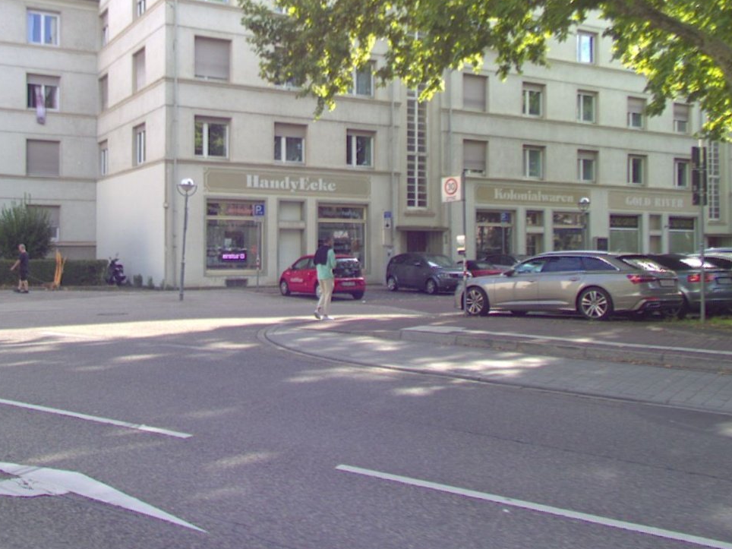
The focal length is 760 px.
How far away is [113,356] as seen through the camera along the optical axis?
34.5 ft

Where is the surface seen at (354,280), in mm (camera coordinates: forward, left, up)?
(25136, 423, -192)

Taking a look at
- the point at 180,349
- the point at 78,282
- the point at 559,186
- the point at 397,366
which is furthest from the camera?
the point at 559,186

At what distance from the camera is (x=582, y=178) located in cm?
4153

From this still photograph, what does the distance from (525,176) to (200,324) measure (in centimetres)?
2664

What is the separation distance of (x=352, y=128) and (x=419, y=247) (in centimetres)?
636

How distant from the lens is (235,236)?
33.0 metres

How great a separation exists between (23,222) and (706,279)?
22.7 meters

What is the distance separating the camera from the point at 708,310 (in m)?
15.8

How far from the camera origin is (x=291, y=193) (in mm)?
30748

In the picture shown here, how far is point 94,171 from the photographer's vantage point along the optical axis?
1361 inches

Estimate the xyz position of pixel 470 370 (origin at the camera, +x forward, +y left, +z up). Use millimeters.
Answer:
(10251, -1290, -1190)

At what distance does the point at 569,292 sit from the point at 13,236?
2002 cm

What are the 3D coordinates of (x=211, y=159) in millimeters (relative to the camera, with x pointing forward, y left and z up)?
(28883, 5978, 4357)

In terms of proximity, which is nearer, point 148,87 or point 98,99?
point 148,87

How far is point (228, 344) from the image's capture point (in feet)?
40.1

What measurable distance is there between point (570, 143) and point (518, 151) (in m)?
3.62

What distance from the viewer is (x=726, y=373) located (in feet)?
35.8

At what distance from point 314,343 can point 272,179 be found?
18597mm

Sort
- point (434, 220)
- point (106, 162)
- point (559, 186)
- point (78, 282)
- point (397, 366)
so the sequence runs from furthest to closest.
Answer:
point (559, 186)
point (434, 220)
point (106, 162)
point (78, 282)
point (397, 366)

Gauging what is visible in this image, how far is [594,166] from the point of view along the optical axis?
41922 mm

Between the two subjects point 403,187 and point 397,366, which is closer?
point 397,366

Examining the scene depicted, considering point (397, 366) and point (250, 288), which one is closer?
point (397, 366)
